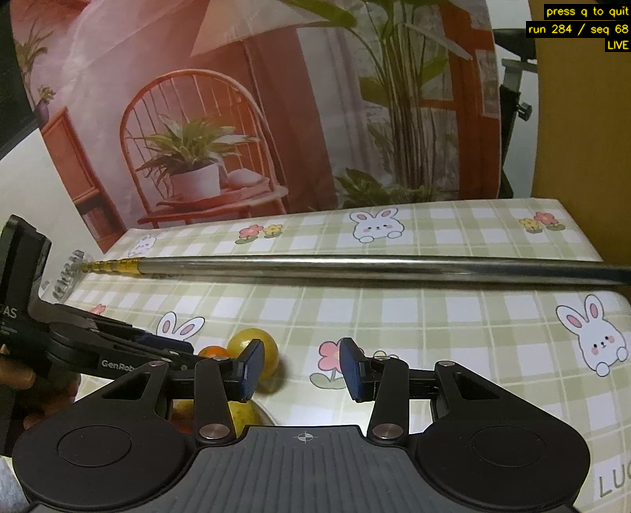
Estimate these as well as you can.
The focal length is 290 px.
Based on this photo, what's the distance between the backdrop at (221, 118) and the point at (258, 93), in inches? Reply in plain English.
The real-world distance between the backdrop at (221, 118) and the point at (258, 93) is approximately 4.0 inches.
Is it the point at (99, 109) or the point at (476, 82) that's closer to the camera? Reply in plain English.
Of the two, the point at (99, 109) and the point at (476, 82), the one nearest the camera is the point at (476, 82).
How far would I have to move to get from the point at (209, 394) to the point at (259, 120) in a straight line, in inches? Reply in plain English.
As the crow flies, the point at (209, 394) to the point at (259, 120) is 23.9 inches.
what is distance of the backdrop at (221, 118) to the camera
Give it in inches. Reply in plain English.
From the lens, the backdrop at (221, 118) is about 22.0 inches away.
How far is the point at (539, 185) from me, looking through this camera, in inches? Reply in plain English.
From the look of it, the point at (539, 185) is 14.8 inches from the camera.
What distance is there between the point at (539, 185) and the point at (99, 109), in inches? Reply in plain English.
The straight-line distance between the point at (539, 185) and the point at (99, 109) is 39.3 inches.
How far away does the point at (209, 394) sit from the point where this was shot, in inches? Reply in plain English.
From the look of it, the point at (209, 394) is 2.9 inches from the camera.
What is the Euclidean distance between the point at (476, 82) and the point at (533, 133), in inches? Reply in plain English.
The distance separating the point at (476, 82) and the point at (533, 133) is roughly 14.4 inches.
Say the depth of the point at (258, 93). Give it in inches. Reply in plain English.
The photo places the point at (258, 93) at a depth of 20.2 inches.
